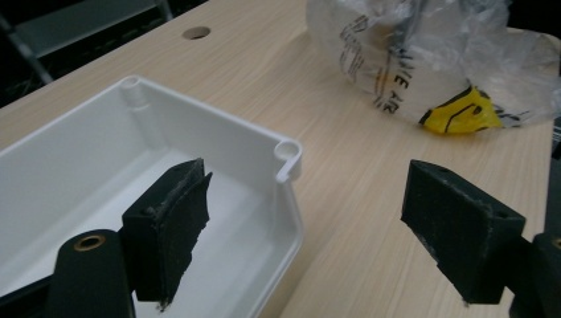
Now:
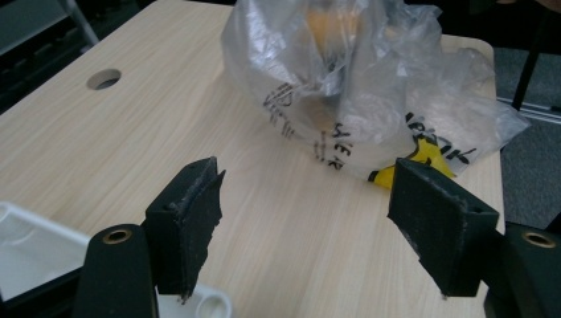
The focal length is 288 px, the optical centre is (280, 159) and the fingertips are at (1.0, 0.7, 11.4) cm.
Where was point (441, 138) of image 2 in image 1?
[494, 104]
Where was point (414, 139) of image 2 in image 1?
[468, 81]
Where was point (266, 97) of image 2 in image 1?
[344, 28]
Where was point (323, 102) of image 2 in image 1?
[393, 27]
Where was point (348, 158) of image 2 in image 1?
[405, 92]
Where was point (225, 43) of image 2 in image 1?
out of view
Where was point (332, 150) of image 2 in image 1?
[392, 83]
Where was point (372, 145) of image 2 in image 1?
[431, 71]
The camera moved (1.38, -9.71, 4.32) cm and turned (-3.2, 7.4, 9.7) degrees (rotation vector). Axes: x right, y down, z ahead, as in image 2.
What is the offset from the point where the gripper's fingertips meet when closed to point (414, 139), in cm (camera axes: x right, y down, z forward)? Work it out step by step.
In image 1: (468, 81)
Lens distortion: small
With the camera's turn undone = (468, 81) rotated by (3.2, -7.4, -9.7) degrees = (406, 43)
Parallax in y = 43 − 139 = -96 px
Pixels from centre = 43 − 159 = -116 px
Depth = (focal length × move down − pixels from centre × move ahead) ÷ parallax = (288 × (-9.71) − (-116) × 4.32) ÷ (-96) = (-2796.48 − (-501.12)) ÷ (-96) = -2295.36 ÷ (-96) = 23.9 cm
Right of the camera = (x − centre x) × depth ÷ focal length = (414 − 280) × 23.9 ÷ 288 = 11.1 cm
Down from the camera = (y − centre y) × depth ÷ focal length = (139 − 159) × 23.9 ÷ 288 = -1.7 cm
From the fingertips = (right, down, depth) − fingertips = (11.1, -1.7, 23.9) − (1.0, 0.7, 11.4) = (10.1, -2.4, 12.5) cm
If I closed now, would that point be between the fingertips? no
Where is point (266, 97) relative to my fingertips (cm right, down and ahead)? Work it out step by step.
In image 1: (344, 28)
Lens distortion: small
With the camera's turn undone = (344, 28) rotated by (3.2, -7.4, -9.7) degrees = (283, 4)
Parallax in y = 4 − 97 = -93 px
Pixels from centre = 4 − 159 = -155 px
Depth = (focal length × move down − pixels from centre × move ahead) ÷ parallax = (288 × (-9.71) − (-155) × 4.32) ÷ (-93) = (-2796.48 − (-669.6)) ÷ (-93) = -2126.88 ÷ (-93) = 22.9 cm
Right of the camera = (x − centre x) × depth ÷ focal length = (266 − 280) × 22.9 ÷ 288 = -1.1 cm
Down from the camera = (y − centre y) × depth ÷ focal length = (97 − 159) × 22.9 ÷ 288 = -4.9 cm
From the fingertips = (right, down, depth) − fingertips = (-1.1, -4.9, 22.9) − (1.0, 0.7, 11.4) = (-2.1, -5.6, 11.5) cm
If I closed now, would that point be between the fingertips? no
